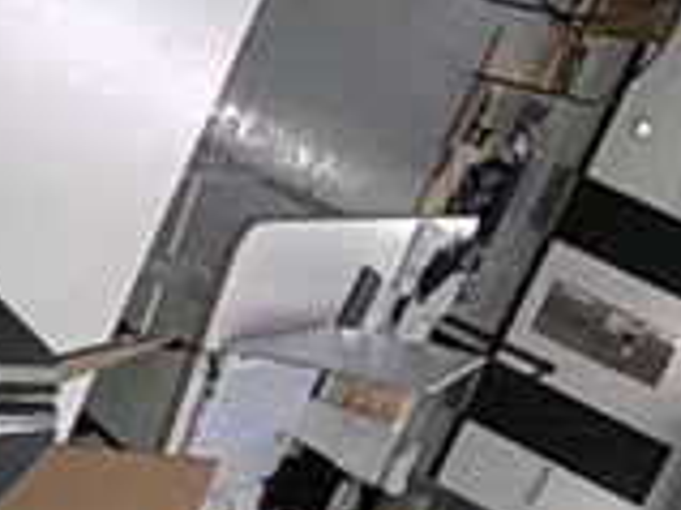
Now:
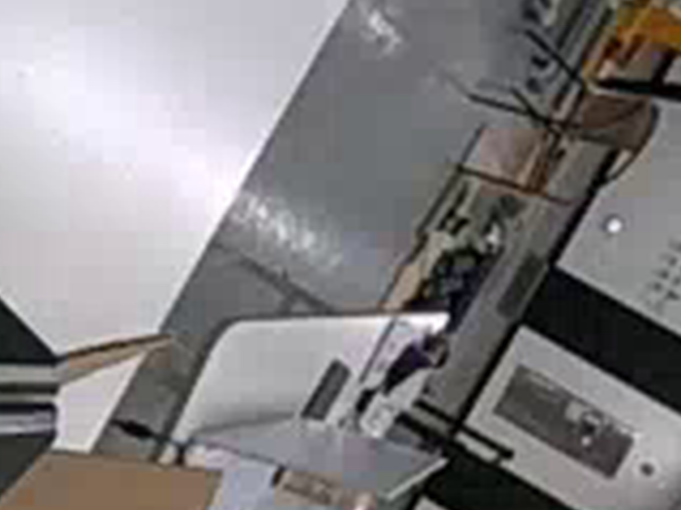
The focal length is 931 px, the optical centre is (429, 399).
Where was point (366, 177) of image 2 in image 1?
[384, 91]
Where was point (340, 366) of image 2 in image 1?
[371, 271]
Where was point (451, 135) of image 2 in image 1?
[469, 40]
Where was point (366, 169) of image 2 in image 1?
[384, 82]
